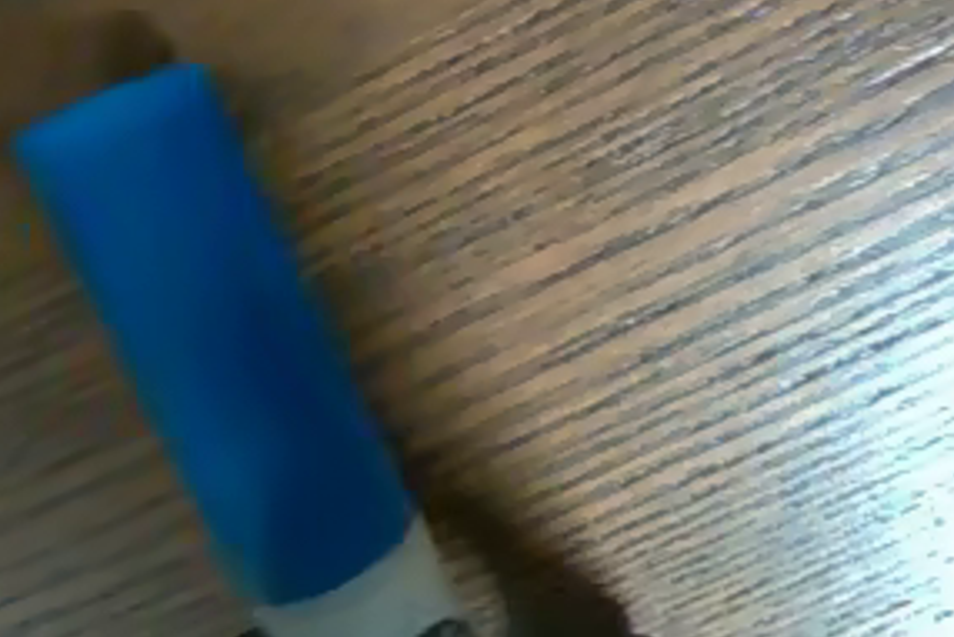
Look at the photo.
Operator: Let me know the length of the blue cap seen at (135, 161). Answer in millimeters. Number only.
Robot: 39
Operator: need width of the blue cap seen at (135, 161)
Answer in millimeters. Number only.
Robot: 14
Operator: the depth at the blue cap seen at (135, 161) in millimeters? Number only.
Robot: 74
